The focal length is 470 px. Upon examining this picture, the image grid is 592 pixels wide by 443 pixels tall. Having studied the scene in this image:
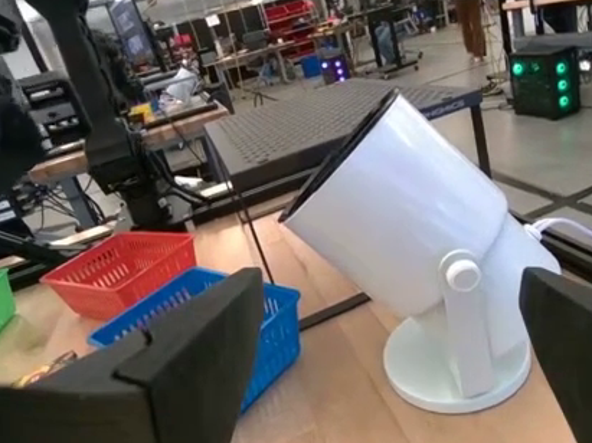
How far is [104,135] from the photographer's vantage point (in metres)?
0.69

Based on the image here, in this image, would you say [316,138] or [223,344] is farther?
[316,138]

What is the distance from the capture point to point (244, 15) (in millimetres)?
4489

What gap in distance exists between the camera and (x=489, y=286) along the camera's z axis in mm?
247

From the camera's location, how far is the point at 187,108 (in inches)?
81.44

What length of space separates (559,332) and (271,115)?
20.09 inches

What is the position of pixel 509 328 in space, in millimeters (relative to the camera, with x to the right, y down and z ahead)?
(122, 62, 256)

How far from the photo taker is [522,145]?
2.72 m

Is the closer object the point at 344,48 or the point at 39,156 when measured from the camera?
the point at 39,156

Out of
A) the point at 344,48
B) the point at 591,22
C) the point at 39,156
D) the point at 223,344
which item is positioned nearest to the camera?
the point at 223,344

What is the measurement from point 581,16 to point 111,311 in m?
3.60

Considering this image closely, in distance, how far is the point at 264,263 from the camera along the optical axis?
563 mm

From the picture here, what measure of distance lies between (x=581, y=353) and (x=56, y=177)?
5.843 ft

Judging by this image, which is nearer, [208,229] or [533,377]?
[533,377]

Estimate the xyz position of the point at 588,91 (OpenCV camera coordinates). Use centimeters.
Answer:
(214.4, -95.8, 315.7)

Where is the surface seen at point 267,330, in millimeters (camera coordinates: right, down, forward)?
(-19, 78, 343)

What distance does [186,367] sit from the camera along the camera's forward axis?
7.1 cm

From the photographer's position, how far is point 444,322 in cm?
26.0

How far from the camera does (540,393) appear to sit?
28.0 centimetres

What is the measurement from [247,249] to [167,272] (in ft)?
0.39

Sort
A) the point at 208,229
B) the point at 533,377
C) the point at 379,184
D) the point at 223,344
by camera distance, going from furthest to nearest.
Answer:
the point at 208,229, the point at 533,377, the point at 379,184, the point at 223,344

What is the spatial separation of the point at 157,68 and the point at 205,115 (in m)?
1.33

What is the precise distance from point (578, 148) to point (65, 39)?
260.4cm
